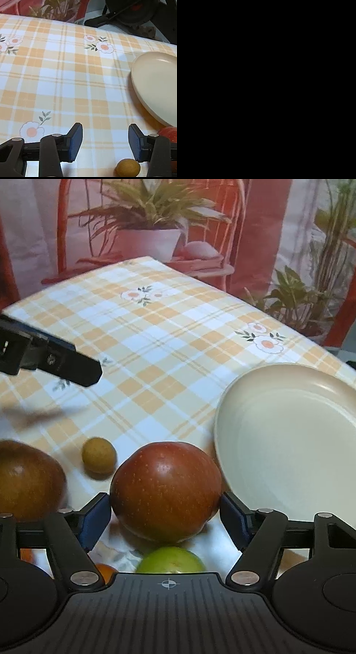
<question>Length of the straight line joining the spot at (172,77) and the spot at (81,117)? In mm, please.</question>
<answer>roughly 213 mm</answer>
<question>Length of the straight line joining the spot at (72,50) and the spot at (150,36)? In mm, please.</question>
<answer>roughly 1253 mm</answer>
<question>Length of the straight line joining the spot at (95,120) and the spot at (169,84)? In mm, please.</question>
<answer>roughly 176 mm</answer>
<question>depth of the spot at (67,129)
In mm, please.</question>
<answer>roughly 230 mm</answer>
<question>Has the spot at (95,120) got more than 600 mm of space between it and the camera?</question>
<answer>nope</answer>
